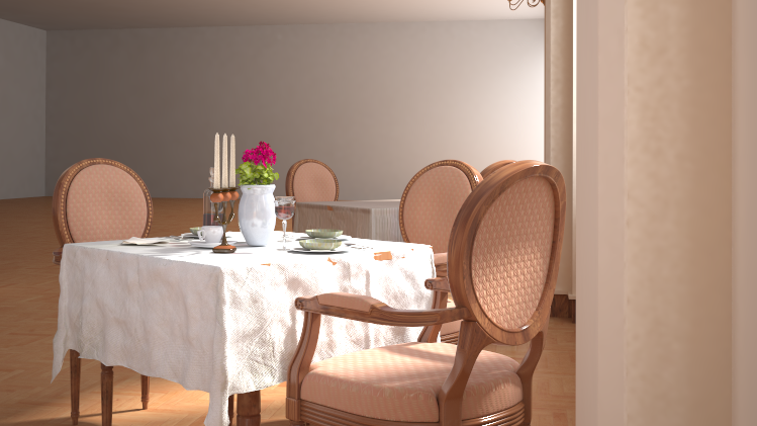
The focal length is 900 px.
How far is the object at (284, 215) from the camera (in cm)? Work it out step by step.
Edges: (285, 196), (284, 246)
True span ≈ 15.2 cm
Span in pixels = √((285 - 284)² + (246 - 196)²) = 50 px
Distance from the camera = focal length × true span / span in pixels = 900 × 15.2 / 50 = 273.6 cm
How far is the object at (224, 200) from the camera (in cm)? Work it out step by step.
Edges: (224, 133), (224, 253)
True span ≈ 32.1 cm
Span in pixels = 253 - 133 = 120 px
Distance from the camera = focal length × true span / span in pixels = 900 × 32.1 / 120 = 240.8 cm
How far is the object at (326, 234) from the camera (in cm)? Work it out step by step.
Edges: (305, 232), (342, 233)
True span ≈ 11.8 cm
Span in pixels = √((342 - 305)² + (233 - 232)²) = 37 px
Distance from the camera = focal length × true span / span in pixels = 900 × 11.8 / 37 = 287.0 cm
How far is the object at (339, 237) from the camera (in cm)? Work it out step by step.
Edges: (296, 238), (352, 238)
True span ≈ 17.7 cm
Span in pixels = 352 - 296 = 56 px
Distance from the camera = focal length × true span / span in pixels = 900 × 17.7 / 56 = 284.5 cm
